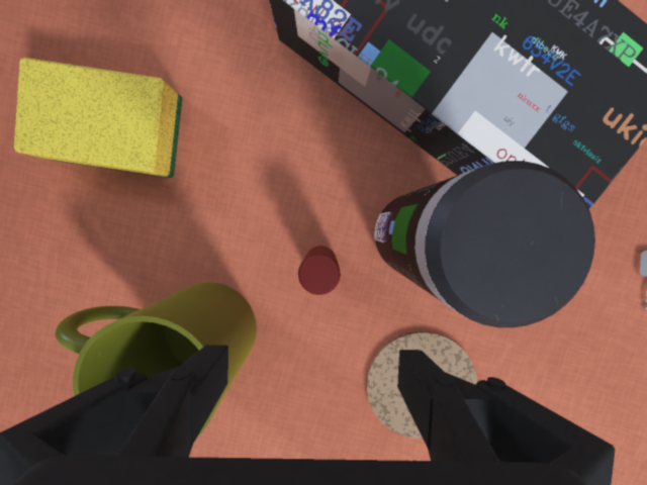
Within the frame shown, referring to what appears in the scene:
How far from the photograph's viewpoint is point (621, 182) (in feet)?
0.727

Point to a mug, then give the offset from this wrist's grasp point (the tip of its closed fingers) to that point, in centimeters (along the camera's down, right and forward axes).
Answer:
(160, 344), offset (3.4, -12.7, 11.7)

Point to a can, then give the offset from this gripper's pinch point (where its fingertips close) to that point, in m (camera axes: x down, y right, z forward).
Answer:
[492,241], offset (-0.047, 0.067, 0.000)

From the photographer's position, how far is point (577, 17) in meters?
0.166

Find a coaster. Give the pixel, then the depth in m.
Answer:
[387, 376], 0.230 m

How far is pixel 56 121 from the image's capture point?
194 mm

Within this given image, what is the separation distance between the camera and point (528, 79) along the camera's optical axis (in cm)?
16.8

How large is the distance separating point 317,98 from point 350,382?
0.773 feet

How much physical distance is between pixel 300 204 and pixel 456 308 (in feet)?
0.483

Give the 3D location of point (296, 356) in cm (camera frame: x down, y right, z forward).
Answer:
(9.6, -2.3, 23.4)

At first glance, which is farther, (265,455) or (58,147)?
(265,455)

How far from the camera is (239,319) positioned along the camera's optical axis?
0.200 m

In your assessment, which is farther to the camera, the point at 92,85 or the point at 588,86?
the point at 92,85

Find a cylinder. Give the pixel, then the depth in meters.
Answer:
[319, 271], 0.171 meters

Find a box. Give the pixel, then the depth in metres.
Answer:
(489, 77), 0.168 metres

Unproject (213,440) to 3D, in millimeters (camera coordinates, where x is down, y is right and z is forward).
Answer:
(172, -95, 240)

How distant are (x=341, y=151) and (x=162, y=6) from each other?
178 mm

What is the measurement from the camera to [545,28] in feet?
0.545

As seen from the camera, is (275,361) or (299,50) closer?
(299,50)

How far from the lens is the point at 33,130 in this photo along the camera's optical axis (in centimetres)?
19.4

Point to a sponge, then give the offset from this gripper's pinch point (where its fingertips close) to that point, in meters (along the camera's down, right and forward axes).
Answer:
(97, 117), offset (-0.134, -0.154, 0.089)

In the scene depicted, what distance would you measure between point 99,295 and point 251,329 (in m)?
0.134

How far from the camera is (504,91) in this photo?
16.9 cm
